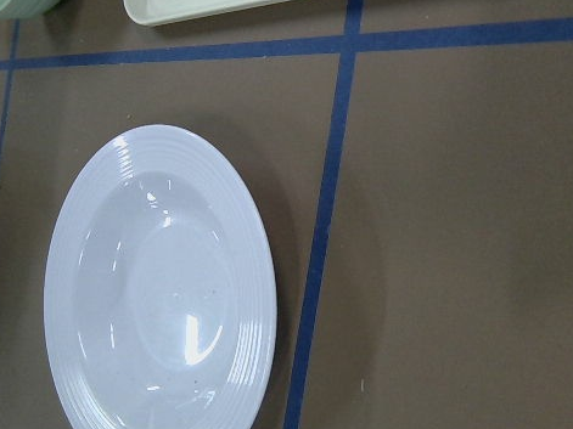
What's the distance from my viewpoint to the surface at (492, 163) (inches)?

10.0

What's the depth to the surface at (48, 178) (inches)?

19.5

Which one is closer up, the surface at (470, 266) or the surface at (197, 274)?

surface at (470, 266)

